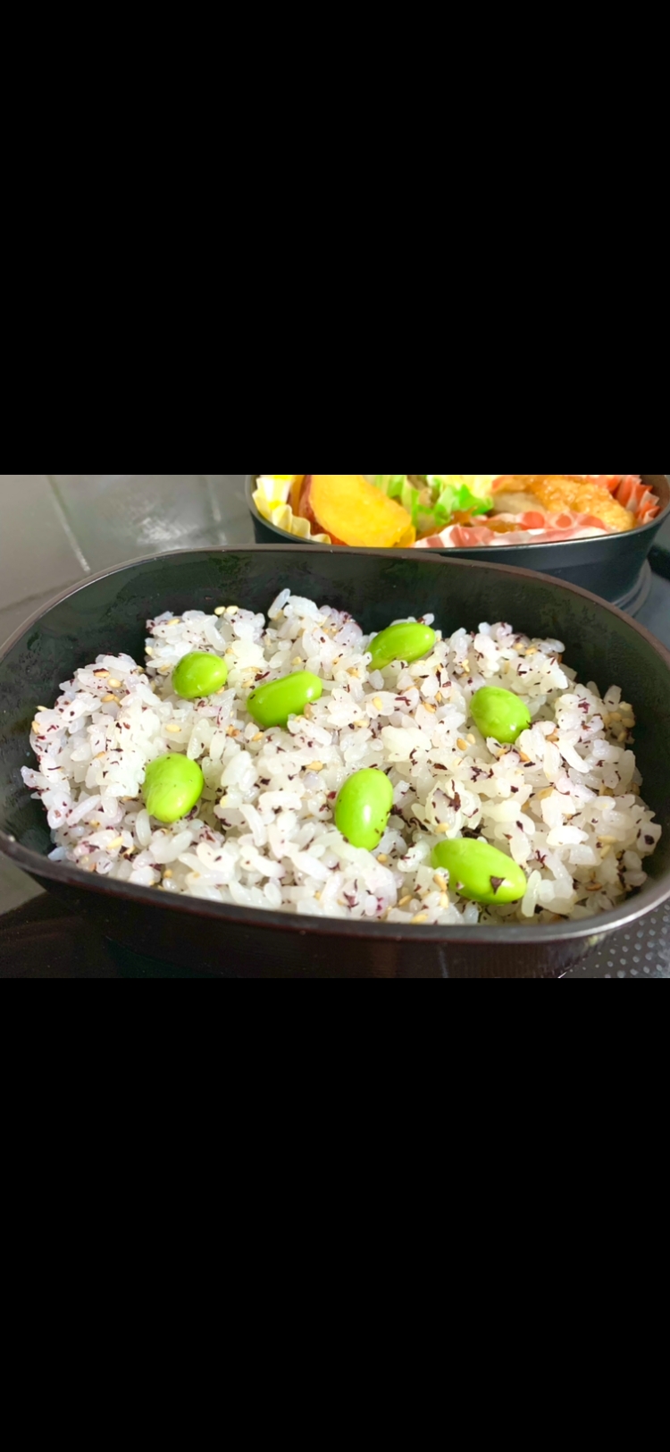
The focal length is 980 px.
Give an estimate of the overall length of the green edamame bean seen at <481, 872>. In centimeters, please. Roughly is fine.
About 2cm.
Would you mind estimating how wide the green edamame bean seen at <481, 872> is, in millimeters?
About 11mm.
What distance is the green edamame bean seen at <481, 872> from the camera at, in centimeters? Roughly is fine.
About 18cm.
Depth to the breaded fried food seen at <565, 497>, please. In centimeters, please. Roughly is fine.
About 31cm.
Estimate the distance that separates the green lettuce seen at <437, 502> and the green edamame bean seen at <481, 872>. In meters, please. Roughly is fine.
About 0.16m.
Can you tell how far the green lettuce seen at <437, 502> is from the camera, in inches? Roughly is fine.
About 12in.
